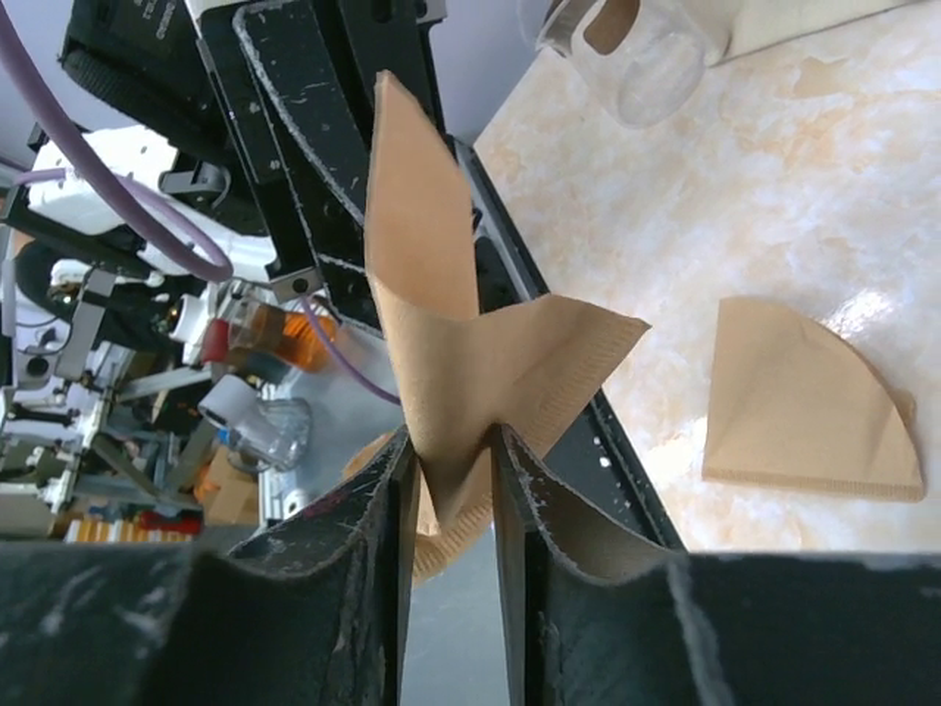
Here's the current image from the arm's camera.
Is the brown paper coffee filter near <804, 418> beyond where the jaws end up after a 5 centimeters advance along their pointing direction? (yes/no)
Yes.
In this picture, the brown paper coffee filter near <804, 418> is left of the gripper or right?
Right.
